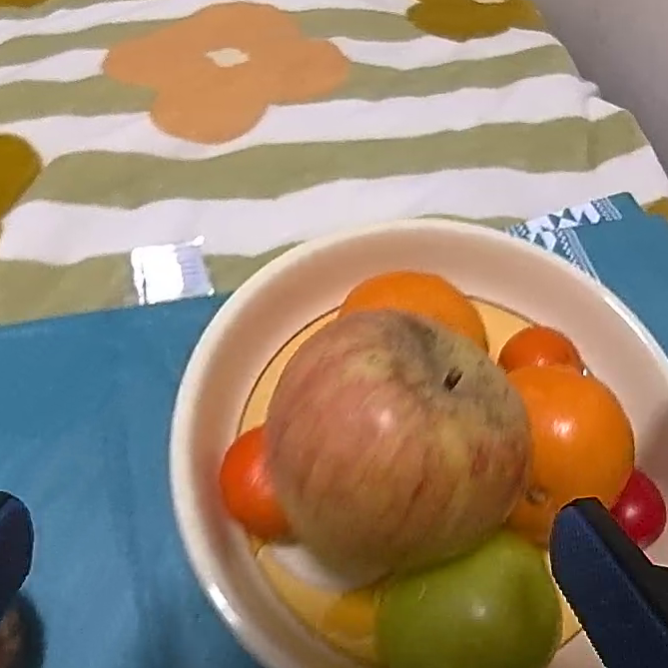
**Question:** If you start at the large yellow-red apple located at column 395, row 429 and move toward the green apple located at column 467, row 633 in the picture, do you go down or up?
[a] down [b] up
**Answer:** [a]

**Question:** In terms of width, is the large yellow-red apple located at column 395, row 429 larger than 10 cm?
[a] Yes [b] No
**Answer:** [b]

**Question:** quick one: does the small red tomato located at column 251, row 502 move right or left to get to the large yellow-red apple located at column 395, row 429?
[a] right [b] left
**Answer:** [a]

